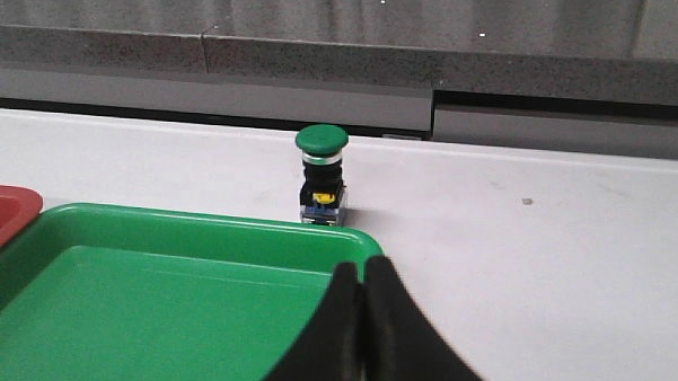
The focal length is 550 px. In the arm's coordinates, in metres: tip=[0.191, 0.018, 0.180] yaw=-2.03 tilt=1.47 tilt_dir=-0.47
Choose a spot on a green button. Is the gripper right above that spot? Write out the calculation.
Green button: pixel (320, 175)
Where the gripper would land: below the image
Offset right in the image ≈ -0.029 m
Offset up in the image ≈ 0.258 m
Image right, in the arm's axes = (cos(yaw), sin(yaw)) = (cos(-2.03), sin(-2.03)) = (-0.443, -0.896)
Image up, in the arm's axes = (-sin(yaw), cos(yaw)) = (0.896, -0.443)
Move = offset right × image right + offset up × image up = -0.029 × (-0.443, -0.896) + 0.258 × (0.896, -0.443) = (0.244, -0.088) m
Goal = tip + move = (0.191, 0.018) + (0.244, -0.088) = (0.435, -0.070) m
Distance to move = √(0.244² + (-0.088)²) = 0.259 m
Lined up (within 0.02 m)? 0.259 ≥ 0.02, so no
